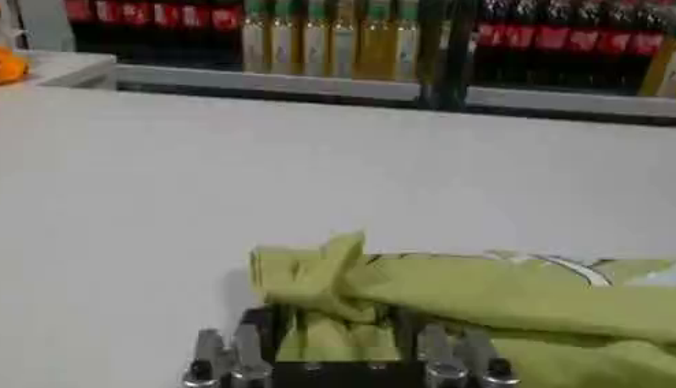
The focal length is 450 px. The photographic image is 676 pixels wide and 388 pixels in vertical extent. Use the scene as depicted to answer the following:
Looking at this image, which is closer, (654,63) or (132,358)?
(132,358)

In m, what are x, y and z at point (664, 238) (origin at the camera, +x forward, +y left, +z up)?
(0.355, -0.246, -0.034)

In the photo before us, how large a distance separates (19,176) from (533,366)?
15.33 inches

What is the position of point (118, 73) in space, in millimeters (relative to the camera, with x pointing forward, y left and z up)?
(1077, 537, 295)

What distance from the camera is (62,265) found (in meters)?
0.254

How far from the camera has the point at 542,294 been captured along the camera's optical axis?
25.3 cm

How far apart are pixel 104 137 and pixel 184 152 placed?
91 millimetres

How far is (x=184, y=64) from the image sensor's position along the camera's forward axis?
1.089m

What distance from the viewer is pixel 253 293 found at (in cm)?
24.9

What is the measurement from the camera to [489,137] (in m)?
0.546

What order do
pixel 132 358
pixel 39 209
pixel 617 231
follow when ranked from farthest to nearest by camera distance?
pixel 617 231, pixel 39 209, pixel 132 358

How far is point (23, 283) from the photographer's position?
0.777 feet

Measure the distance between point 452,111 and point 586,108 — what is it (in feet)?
1.147

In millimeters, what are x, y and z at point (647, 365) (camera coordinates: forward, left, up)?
(209, -139, -78)

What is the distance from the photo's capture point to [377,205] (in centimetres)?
36.3

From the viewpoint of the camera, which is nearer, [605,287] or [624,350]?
[624,350]

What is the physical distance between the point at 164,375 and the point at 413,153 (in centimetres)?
34.7

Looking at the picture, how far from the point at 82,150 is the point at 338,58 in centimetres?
77.9

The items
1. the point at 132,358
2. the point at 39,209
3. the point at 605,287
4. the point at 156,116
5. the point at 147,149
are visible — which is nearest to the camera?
the point at 132,358

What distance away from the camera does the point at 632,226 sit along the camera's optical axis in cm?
37.0

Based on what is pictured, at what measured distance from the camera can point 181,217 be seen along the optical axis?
318 mm

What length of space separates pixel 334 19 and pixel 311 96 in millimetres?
242

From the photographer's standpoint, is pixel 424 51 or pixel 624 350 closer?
pixel 624 350
